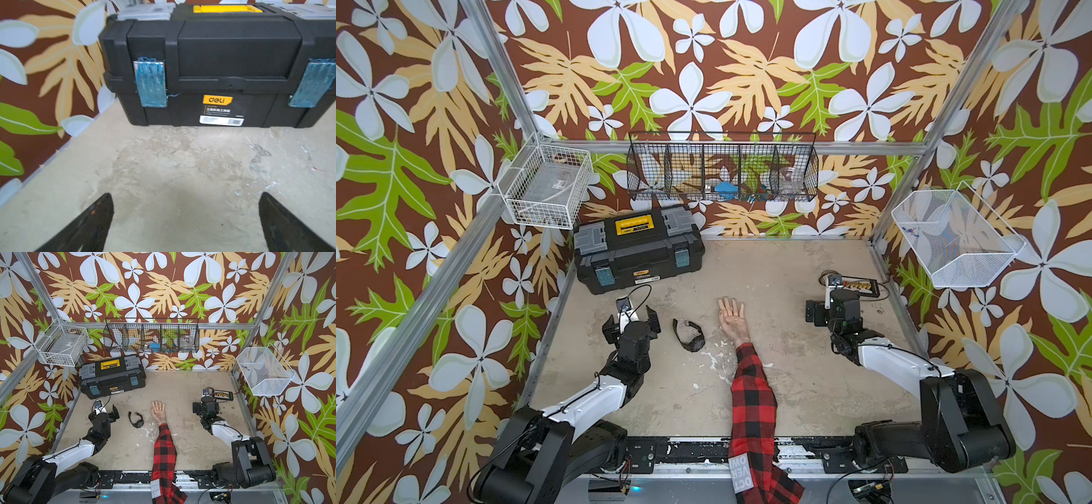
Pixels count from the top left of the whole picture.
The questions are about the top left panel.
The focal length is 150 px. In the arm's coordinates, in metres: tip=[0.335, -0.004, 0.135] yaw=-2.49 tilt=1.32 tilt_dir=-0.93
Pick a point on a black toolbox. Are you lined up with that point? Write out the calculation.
Black toolbox: at (229, 67)
Going straight down, the gripper lands at: (186, 247)
Error right in the picture ≈ 0.063 m
Error up in the picture ≈ 0.175 m
Picture right, in the arm's axes = (cos(yaw), sin(yaw)) = (cos(-2.49), sin(-2.49)) = (-0.795, -0.606)
Picture up, in the arm's axes = (-sin(yaw), cos(yaw)) = (0.606, -0.795)
Move = error right × picture right + error up × picture up = 0.063 × (-0.795, -0.606) + 0.175 × (0.606, -0.795) = (0.056, -0.177) m
Goal = tip + move = (0.335, -0.004) + (0.056, -0.177) = (0.391, -0.181) m
Length of the move = √(0.056² + (-0.177)²) = 0.186 m
Lined up (within 0.02 m)? 0.186 ≥ 0.02, so no
